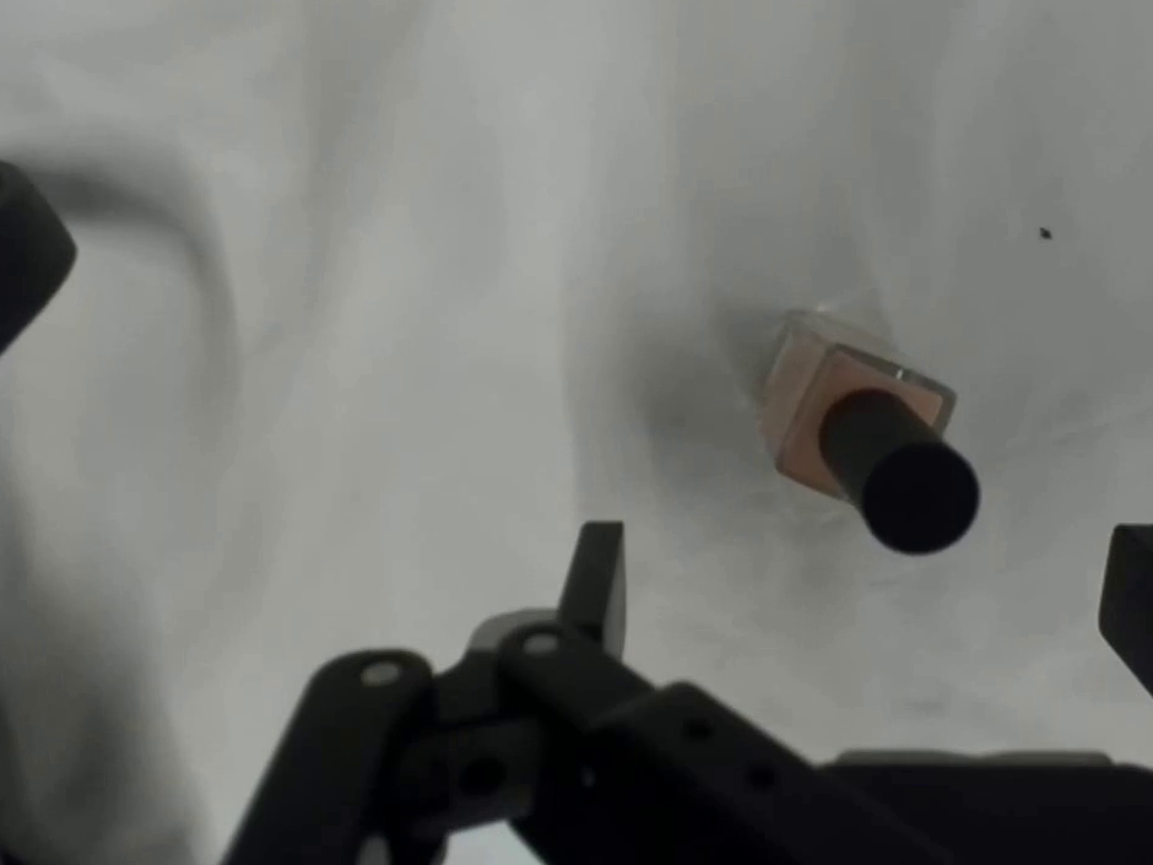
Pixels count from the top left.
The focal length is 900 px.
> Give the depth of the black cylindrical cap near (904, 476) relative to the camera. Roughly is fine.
about 5 inches
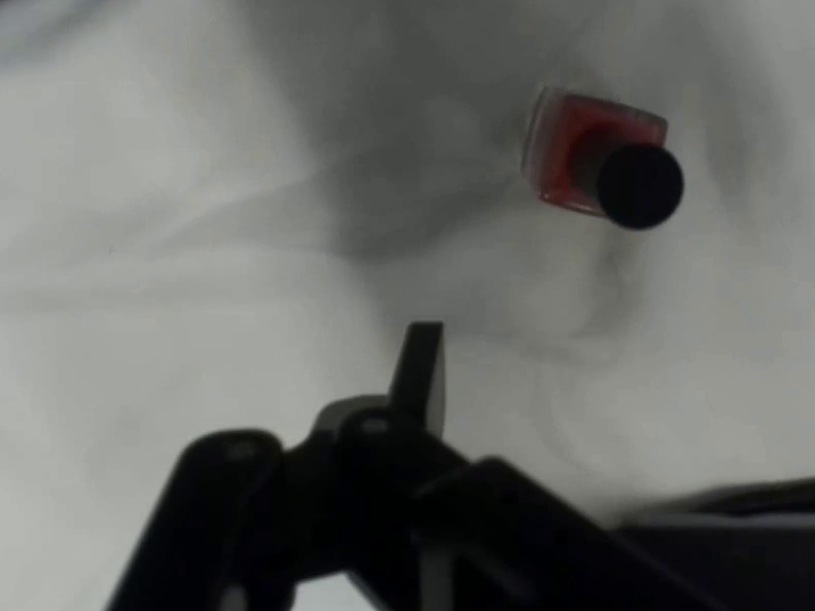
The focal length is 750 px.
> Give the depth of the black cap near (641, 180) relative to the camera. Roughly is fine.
about 6 inches
